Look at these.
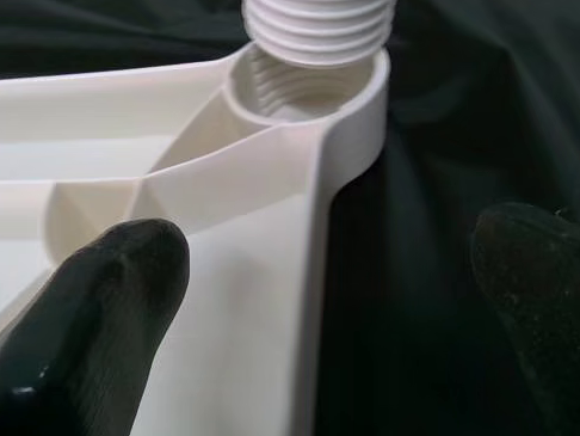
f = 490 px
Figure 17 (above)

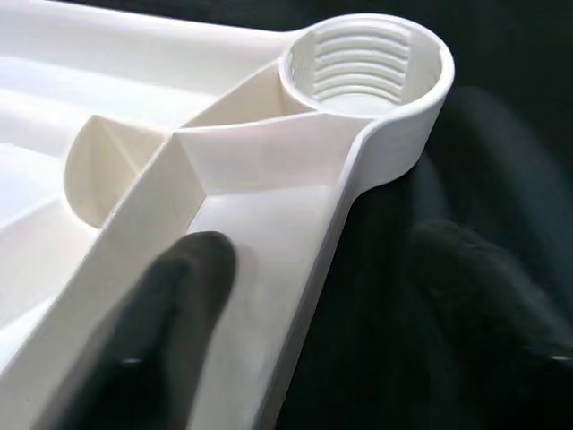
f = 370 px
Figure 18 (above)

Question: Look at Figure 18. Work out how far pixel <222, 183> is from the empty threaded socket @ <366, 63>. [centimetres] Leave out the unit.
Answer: 9.1

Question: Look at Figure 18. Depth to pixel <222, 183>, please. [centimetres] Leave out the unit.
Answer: 15.0

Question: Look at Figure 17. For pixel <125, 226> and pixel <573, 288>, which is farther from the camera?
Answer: pixel <125, 226>

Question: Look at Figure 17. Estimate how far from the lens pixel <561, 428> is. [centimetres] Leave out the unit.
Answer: 7.4

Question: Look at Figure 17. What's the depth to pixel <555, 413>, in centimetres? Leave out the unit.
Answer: 7.6

